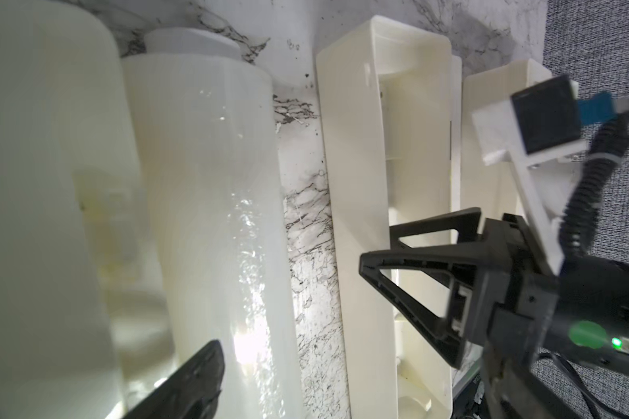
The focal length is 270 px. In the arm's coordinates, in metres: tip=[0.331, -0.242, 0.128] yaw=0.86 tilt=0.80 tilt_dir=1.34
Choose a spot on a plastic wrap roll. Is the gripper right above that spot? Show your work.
Plastic wrap roll: pixel (199, 99)
Where the gripper would land: (275, 299)
Gap right in the picture ≈ -0.028 m
Gap up in the picture ≈ 0.086 m
Picture right, in the arm's axes = (cos(yaw), sin(yaw)) = (cos(0.86), sin(0.86)) = (0.652, 0.758)
Picture up, in the arm's axes = (-sin(yaw), cos(yaw)) = (-0.758, 0.652)
Move = gap right × picture right + gap up × picture up = -0.028 × (0.652, 0.758) + 0.086 × (-0.758, 0.652) = (-0.083, 0.035) m
Target = tip + move = (0.331, -0.242) + (-0.083, 0.035) = (0.248, -0.207) m
Distance to move = √((-0.083)² + 0.035²) = 0.090 m
Lined up (within 0.02 m)? 0.090 ≥ 0.02, so no
